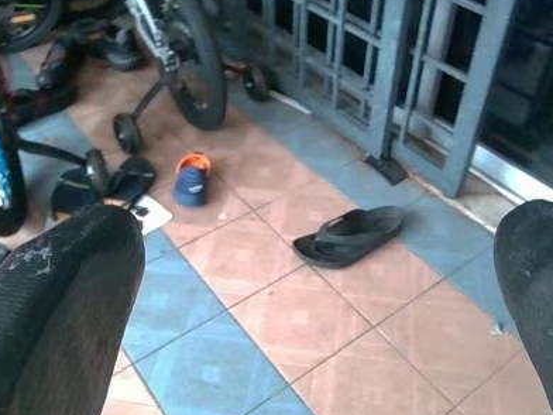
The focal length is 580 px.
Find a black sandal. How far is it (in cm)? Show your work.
Pixel: (351, 237)
Endpoints: (343, 215), (365, 256)
Size in the image = √((365 - 343)² + (256 - 215)²) = 47 px
Actual size ≈ 9.9 cm
Distance from the camera = focal length × actual size / size in the image = 580 × 9.9 / 47 = 122.2 cm
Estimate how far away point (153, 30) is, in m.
1.392
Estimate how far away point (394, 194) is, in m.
1.349
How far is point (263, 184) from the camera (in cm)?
137.9
